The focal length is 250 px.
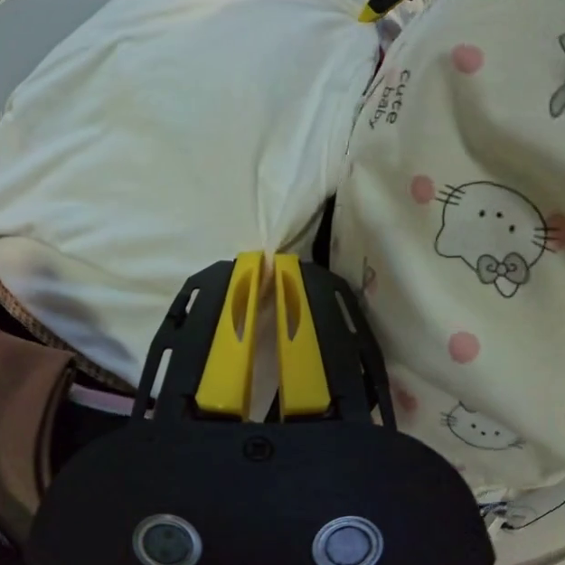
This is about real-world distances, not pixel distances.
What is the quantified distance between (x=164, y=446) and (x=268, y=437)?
0.024m

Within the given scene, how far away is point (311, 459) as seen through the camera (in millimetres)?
49

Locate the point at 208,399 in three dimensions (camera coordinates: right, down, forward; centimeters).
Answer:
(-2.0, 3.2, 6.4)

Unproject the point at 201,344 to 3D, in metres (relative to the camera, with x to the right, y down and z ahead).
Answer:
(-0.026, 0.020, 0.078)

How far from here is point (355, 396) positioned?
2.66 inches

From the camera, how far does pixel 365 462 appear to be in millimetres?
48

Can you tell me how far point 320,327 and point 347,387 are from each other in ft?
0.077

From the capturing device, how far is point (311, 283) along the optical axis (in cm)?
10.4

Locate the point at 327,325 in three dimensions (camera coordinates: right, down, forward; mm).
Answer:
(16, 15, 87)

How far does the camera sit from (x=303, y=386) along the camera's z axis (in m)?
0.070

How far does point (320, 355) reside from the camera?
7.8 centimetres

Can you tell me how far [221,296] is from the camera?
9.5 centimetres

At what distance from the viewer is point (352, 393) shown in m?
0.068

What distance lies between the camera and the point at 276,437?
2.08 inches
